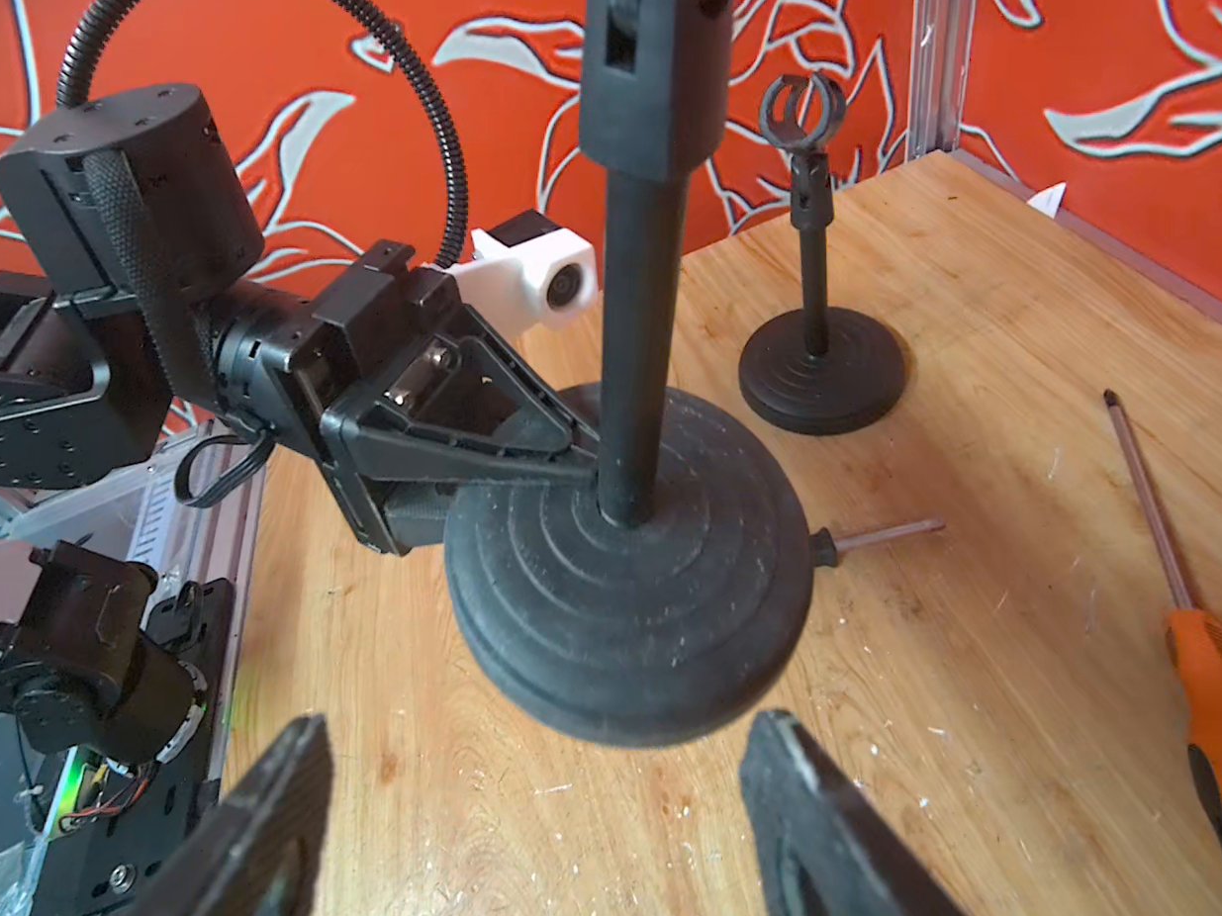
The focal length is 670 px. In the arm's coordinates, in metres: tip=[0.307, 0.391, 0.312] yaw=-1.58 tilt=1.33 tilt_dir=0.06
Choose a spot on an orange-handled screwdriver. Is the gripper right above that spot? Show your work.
Orange-handled screwdriver: at (1220, 679)
Spot straight below the gripper: below the picture
Offset right in the picture ≈ 0.238 m
Offset up in the picture ≈ 0.104 m
Picture right, in the arm's axes = (cos(yaw), sin(yaw)) = (cos(-1.58), sin(-1.58)) = (-0.009, -1.000)
Picture up, in the arm's axes = (-sin(yaw), cos(yaw)) = (1.000, -0.009)
Move = offset right × picture right + offset up × picture up = 0.238 × (-0.009, -1.000) + 0.104 × (1.000, -0.009) = (0.102, -0.239) m
New position = tip + move = (0.307, 0.391) + (0.102, -0.239) = (0.409, 0.152) m
Distance to move = √(0.102² + (-0.239)²) = 0.260 m
Lined up (within 0.02 m)? 0.260 ≥ 0.02, so no
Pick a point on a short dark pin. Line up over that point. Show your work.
Short dark pin: at (884, 529)
Spot straight below the gripper: below the picture
Offset right in the picture ≈ 0.139 m
Offset up in the picture ≈ 0.217 m
Picture right, in the arm's axes = (cos(yaw), sin(yaw)) = (cos(-1.58), sin(-1.58)) = (-0.009, -1.000)
Picture up, in the arm's axes = (-sin(yaw), cos(yaw)) = (1.000, -0.009)
Move = offset right × picture right + offset up × picture up = 0.139 × (-0.009, -1.000) + 0.217 × (1.000, -0.009) = (0.216, -0.141) m
New position = tip + move = (0.307, 0.391) + (0.216, -0.141) = (0.523, 0.250) m
Distance to move = √(0.216² + (-0.141)²) = 0.258 m
Already lined up (within 0.02 m)? 0.258 ≥ 0.02, so no
